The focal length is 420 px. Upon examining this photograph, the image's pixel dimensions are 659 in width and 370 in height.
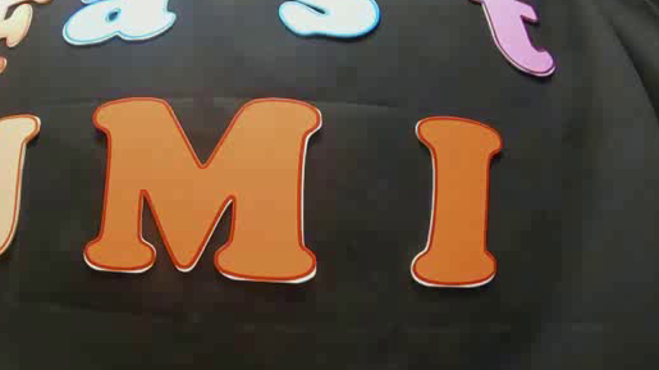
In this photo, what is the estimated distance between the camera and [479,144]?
2.259 feet

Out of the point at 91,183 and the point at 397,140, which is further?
the point at 397,140

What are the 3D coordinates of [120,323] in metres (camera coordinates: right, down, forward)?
(-0.307, 0.235, 0.524)

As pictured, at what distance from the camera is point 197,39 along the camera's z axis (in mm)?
679

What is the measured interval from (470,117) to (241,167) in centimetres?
41.7

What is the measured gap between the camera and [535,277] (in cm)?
65.1

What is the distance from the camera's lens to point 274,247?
0.584 metres

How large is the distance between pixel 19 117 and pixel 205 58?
1.187 ft

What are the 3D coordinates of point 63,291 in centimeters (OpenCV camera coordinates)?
(-40.7, 18.2, 51.7)

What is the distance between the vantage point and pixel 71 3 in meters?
0.685

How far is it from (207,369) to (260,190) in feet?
1.042

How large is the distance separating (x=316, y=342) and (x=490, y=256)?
0.326 metres

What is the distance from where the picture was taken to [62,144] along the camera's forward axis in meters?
0.577

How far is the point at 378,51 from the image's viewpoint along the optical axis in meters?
0.720

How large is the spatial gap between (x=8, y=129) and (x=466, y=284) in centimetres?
84.6

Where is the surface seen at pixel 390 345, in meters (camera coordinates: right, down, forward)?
(0.108, 0.268, 0.588)

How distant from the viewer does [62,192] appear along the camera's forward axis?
1.822ft

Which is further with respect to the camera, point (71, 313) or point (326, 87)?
point (326, 87)

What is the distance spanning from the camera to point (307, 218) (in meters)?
0.605

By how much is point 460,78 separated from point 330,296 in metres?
0.502

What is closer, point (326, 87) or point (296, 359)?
point (296, 359)
